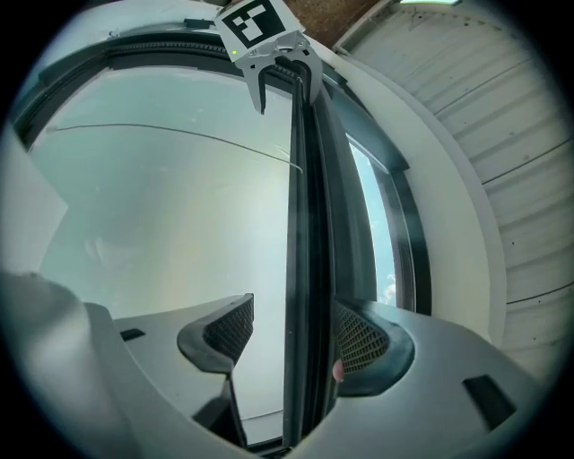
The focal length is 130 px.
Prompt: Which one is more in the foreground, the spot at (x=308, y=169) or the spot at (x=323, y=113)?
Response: the spot at (x=308, y=169)

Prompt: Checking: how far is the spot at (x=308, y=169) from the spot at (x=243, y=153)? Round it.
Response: 13 cm

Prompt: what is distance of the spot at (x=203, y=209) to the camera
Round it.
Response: 16 cm

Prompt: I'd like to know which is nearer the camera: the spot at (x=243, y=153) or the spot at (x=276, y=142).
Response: the spot at (x=243, y=153)

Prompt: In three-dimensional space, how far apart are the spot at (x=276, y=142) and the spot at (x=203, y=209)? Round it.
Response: 21 cm

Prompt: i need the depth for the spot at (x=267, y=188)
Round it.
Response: 22 cm

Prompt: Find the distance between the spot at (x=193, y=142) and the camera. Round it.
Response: 17 cm

